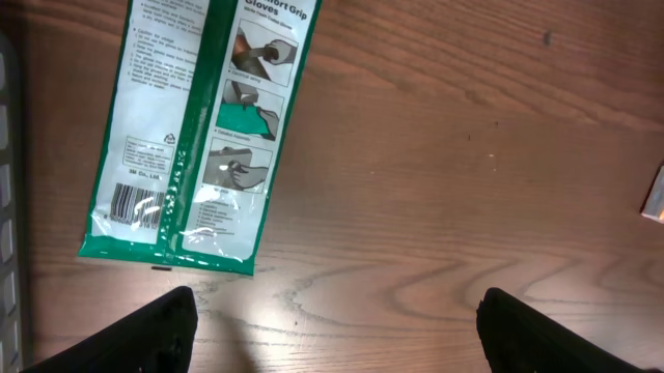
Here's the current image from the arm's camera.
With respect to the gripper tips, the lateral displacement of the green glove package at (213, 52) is 94 mm left.
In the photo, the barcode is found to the left of the gripper.
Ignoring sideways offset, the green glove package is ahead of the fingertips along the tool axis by 210 mm.
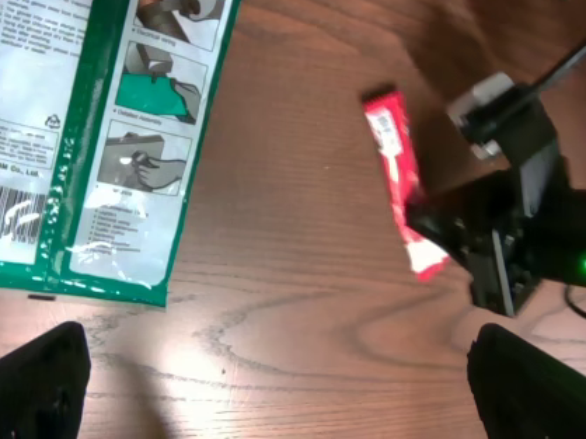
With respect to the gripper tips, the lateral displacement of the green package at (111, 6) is 94 mm left.
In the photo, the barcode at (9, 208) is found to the left of the gripper.
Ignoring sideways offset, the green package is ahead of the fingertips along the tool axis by 207 mm.
